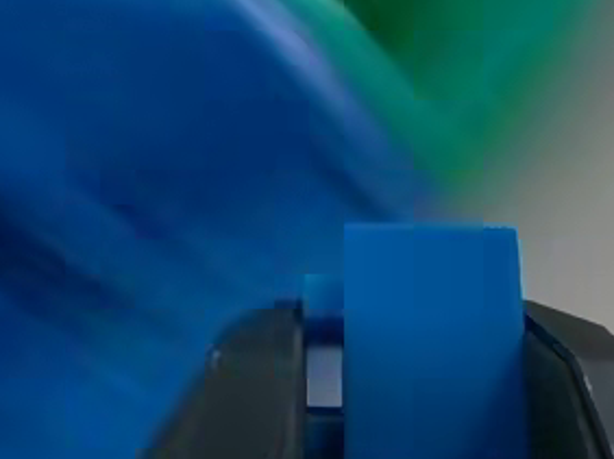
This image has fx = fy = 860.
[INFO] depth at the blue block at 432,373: 3.2 in
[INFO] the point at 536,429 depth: 3.1 in
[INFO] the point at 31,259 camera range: 9.0 in
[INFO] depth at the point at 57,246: 9.1 in
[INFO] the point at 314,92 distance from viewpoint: 7.1 in
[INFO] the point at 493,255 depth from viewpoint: 3.4 in
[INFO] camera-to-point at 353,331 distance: 3.3 in
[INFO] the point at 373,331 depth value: 3.3 in
